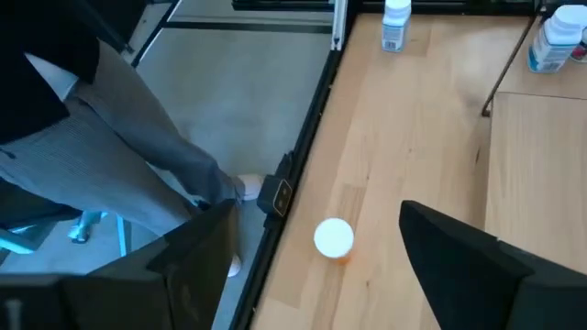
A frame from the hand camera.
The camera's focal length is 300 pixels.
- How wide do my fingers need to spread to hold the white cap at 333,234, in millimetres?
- ~45 millimetres.
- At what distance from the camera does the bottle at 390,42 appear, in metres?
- ~0.522 metres.
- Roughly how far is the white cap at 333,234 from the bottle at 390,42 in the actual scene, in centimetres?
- ~36.5 centimetres.
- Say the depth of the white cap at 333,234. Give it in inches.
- ~13.6 inches.
